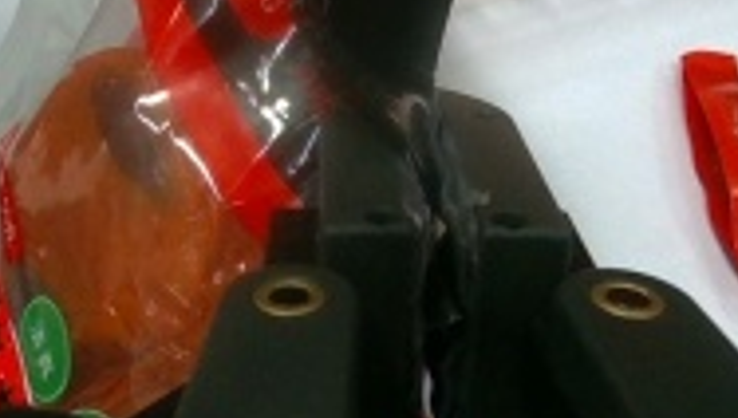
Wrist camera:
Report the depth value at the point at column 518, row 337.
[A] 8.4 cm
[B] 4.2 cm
A
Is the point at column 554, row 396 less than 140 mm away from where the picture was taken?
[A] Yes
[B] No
A
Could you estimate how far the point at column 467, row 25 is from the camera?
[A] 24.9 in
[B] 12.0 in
B
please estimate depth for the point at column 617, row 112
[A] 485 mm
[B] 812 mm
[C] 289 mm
C
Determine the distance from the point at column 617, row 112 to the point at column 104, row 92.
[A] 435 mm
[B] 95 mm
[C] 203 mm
C
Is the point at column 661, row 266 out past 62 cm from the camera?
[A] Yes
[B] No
B
